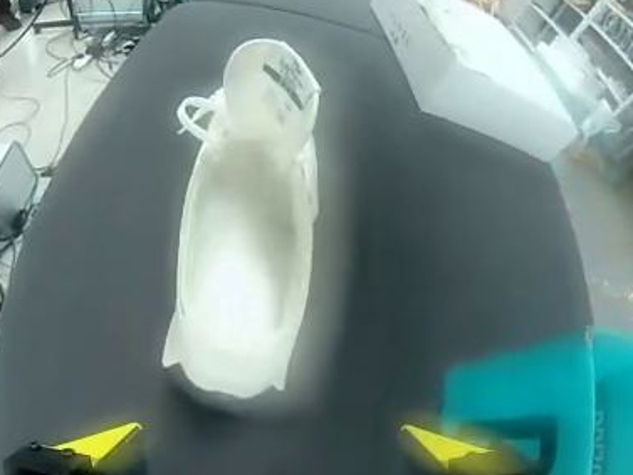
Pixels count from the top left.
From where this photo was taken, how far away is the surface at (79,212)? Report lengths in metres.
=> 0.267 metres.
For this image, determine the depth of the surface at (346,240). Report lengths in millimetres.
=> 327 millimetres.
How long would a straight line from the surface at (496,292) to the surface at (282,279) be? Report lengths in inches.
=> 10.7 inches.
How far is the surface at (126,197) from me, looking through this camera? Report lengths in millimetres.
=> 286 millimetres.
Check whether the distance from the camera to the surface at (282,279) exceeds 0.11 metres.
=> Yes.
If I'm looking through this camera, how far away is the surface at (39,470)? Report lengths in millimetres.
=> 48 millimetres.
